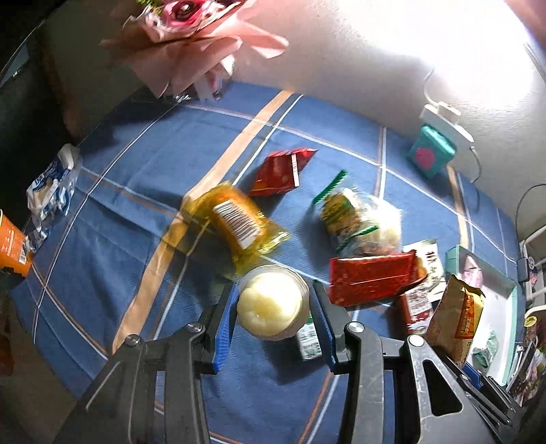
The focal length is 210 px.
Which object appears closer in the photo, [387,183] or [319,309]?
[319,309]

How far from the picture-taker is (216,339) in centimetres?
7.2

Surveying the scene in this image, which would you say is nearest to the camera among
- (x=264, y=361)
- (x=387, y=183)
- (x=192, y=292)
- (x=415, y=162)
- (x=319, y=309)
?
(x=319, y=309)

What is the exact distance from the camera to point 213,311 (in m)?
0.088

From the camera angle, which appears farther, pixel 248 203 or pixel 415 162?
pixel 415 162

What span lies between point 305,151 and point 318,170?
0.056 m

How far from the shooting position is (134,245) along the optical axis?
0.221 metres

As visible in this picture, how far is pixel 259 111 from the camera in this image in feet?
1.154

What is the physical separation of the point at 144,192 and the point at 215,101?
249mm

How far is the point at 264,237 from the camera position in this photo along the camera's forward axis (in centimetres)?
20.8

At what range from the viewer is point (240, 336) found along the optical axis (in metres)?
0.192

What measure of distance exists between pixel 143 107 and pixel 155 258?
388 mm

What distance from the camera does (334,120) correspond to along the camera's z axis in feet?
1.179

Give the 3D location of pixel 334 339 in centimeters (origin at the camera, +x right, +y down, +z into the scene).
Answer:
(2.4, 4.0, 7.0)

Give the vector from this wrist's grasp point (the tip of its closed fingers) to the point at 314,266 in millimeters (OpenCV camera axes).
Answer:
(47, 2, 101)

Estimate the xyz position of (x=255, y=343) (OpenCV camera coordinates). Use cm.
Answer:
(-1.7, 10.9, 19.1)

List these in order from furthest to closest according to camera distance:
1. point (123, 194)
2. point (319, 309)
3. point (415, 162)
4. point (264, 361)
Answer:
1. point (415, 162)
2. point (123, 194)
3. point (264, 361)
4. point (319, 309)

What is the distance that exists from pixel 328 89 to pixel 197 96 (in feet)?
0.936

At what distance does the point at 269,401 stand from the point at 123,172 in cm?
37.7

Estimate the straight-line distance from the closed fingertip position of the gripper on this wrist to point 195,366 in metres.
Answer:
0.075

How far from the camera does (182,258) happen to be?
0.221 metres

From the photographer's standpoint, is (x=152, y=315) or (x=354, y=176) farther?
(x=354, y=176)

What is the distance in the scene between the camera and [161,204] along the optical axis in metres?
0.247

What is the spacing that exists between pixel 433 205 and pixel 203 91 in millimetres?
469

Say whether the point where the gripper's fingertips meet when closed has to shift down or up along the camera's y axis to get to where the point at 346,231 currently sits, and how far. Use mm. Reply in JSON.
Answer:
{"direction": "up", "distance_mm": 38}

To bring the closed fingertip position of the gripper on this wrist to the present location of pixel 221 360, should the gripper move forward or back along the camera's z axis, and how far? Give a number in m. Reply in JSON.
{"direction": "back", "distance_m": 0.061}

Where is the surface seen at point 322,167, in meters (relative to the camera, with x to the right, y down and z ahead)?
(0.075, -0.099, 0.297)
